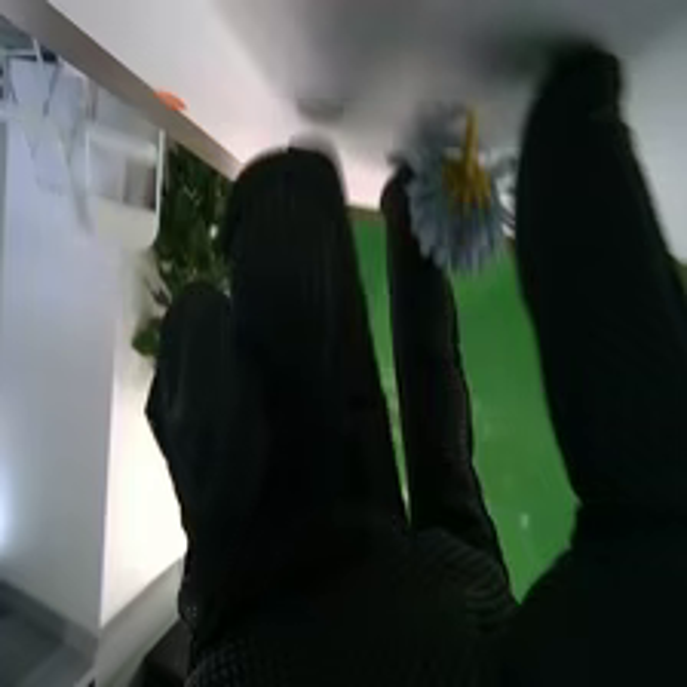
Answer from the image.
Question: Say the depth of pixel (53, 348).
Answer: 7.7 feet

Question: Please report the distance between the lens and pixel (102, 265).
Answer: 7.5 feet

Question: Depth to pixel (96, 108), please.
Answer: 6.8 feet

